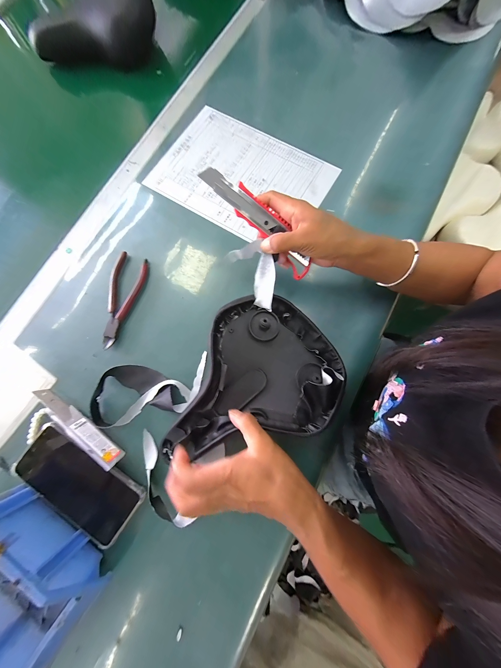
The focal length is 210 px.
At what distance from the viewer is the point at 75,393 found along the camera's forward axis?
318mm

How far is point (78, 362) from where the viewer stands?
327 millimetres

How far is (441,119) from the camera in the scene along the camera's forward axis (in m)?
0.409

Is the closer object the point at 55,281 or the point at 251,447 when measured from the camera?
the point at 251,447

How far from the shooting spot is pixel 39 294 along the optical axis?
34.9cm

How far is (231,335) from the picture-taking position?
0.938 ft

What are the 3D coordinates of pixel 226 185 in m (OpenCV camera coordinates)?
(-0.027, -0.170, 0.244)

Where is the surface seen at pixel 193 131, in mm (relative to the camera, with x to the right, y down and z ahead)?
(-108, -385, 405)

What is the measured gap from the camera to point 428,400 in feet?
0.587

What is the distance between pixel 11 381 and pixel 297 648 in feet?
3.110

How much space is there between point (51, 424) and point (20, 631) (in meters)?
0.229

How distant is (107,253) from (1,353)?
221 mm

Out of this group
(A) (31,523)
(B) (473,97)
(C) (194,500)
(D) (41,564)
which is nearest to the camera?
(C) (194,500)

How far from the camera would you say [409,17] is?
424 millimetres

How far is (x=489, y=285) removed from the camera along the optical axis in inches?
9.86

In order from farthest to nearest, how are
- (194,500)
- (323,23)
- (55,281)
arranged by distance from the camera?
1. (323,23)
2. (55,281)
3. (194,500)

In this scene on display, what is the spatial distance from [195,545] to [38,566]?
0.169 metres

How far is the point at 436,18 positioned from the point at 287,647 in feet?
4.921

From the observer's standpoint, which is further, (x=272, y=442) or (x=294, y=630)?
(x=294, y=630)

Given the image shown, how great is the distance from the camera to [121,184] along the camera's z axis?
15.20 inches

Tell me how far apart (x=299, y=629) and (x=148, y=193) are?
110.2 cm

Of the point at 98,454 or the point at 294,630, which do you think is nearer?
the point at 98,454

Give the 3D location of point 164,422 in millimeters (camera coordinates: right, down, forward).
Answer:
(-122, 126, 303)
